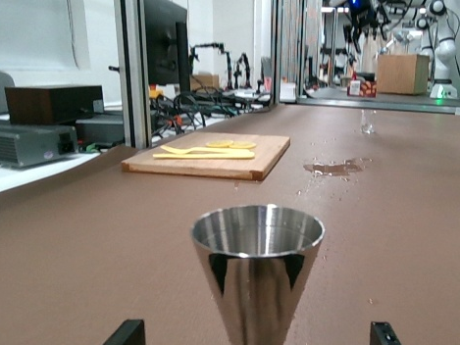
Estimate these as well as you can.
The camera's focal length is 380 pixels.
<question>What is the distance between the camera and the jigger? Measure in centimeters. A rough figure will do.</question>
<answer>14 centimetres, roughly.</answer>
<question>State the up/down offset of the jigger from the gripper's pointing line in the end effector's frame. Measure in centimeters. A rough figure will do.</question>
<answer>Should be 3 centimetres up.</answer>
